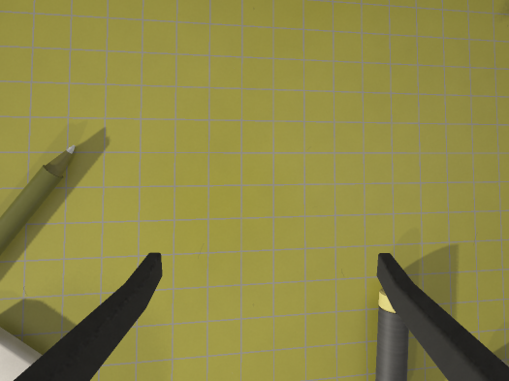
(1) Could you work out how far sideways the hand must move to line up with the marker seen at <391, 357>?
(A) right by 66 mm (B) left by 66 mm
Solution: (A)
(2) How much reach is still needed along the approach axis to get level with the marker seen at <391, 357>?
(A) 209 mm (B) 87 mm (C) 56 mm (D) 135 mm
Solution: (C)
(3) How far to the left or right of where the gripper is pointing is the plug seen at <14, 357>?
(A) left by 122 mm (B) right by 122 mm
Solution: (A)
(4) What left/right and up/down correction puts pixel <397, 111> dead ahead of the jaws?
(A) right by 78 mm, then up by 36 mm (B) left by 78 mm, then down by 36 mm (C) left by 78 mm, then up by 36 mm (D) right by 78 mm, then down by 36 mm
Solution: (A)
